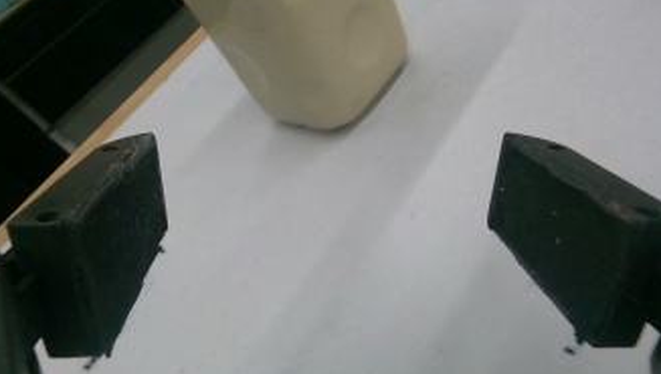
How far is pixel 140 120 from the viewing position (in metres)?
0.387

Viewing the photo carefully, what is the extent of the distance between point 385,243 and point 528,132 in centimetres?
7.9

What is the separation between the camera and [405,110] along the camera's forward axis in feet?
0.786

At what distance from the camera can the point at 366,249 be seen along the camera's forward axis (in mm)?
190

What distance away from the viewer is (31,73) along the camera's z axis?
54.21 inches

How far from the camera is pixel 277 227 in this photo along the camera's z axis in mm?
223

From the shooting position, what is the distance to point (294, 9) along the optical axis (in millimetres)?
194

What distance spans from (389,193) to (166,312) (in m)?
0.125

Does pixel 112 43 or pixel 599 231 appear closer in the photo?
pixel 599 231

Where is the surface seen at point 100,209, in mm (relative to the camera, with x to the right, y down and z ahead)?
(-40, 4, 74)

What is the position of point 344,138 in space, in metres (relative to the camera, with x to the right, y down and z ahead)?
(0.007, -0.027, 0.245)

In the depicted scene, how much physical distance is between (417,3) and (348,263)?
207mm

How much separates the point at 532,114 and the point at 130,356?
0.721 ft

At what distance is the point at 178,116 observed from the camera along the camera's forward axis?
35.9cm

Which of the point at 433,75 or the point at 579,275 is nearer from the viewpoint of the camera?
the point at 579,275

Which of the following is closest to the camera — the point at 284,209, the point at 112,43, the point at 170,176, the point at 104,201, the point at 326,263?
the point at 104,201

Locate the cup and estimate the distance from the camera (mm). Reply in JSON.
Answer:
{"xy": [302, 31], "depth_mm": 201}

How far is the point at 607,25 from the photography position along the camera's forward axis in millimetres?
217
